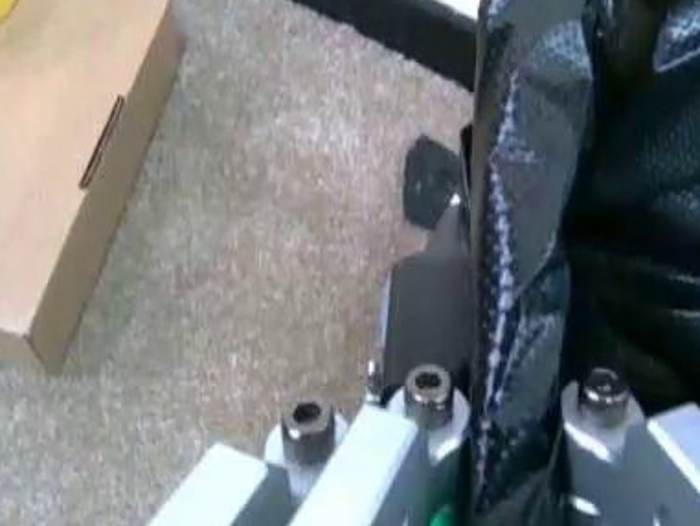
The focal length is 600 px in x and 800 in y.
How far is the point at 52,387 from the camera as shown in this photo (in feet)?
1.189

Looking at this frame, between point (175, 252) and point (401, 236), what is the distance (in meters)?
0.156

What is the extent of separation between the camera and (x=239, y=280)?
406mm

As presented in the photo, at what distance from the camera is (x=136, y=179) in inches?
16.21

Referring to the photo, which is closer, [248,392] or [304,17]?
[248,392]

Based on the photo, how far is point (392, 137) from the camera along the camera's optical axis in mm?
467

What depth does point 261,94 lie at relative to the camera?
1.490 ft

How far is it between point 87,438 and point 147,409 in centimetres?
3.3

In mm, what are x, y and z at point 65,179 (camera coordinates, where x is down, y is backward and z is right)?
(-34, -341, -151)

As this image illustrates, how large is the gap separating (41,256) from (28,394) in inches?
2.74

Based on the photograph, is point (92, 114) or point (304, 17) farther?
point (304, 17)

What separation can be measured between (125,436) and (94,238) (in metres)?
0.088

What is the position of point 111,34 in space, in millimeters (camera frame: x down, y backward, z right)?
(-104, -376, -141)

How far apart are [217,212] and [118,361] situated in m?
0.095

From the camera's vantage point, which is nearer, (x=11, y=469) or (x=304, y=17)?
(x=11, y=469)

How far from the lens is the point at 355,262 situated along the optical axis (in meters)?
0.427

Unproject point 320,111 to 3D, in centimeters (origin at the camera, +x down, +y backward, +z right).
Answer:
(-8.7, -46.0, -1.9)

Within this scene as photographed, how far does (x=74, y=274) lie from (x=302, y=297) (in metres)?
0.135

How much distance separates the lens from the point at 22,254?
1.062 feet

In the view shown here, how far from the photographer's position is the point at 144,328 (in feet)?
1.259

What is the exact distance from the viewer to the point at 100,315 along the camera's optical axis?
1.249ft
